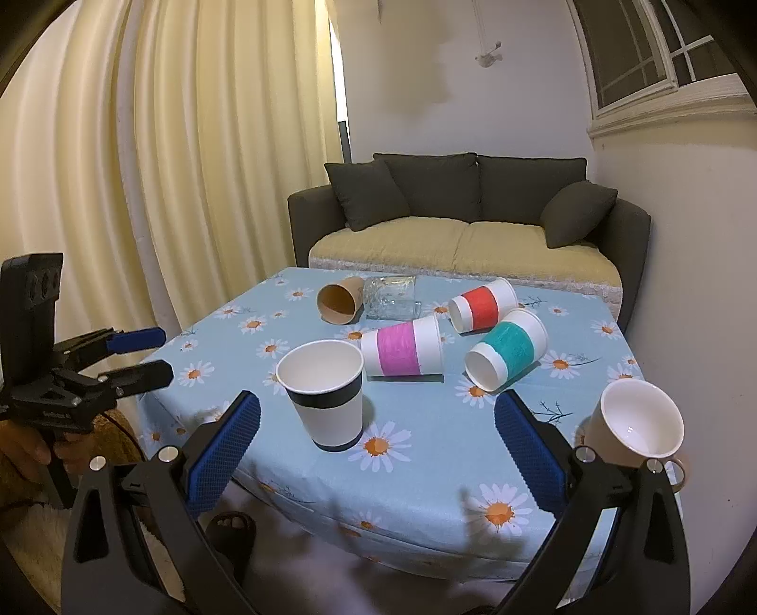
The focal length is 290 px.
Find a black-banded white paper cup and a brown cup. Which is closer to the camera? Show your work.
Black-banded white paper cup: pixel (321, 374), depth ≈ 25.8 cm
Brown cup: pixel (340, 300), depth ≈ 49.4 cm
Compare the depths: 25.8 < 49.4
Closer to the camera: black-banded white paper cup
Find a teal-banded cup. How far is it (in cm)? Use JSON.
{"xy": [516, 342], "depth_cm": 29.4}
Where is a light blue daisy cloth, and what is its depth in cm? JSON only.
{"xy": [429, 496], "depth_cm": 20.5}
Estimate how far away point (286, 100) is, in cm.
112.5
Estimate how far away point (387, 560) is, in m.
0.26
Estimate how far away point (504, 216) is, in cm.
119.6
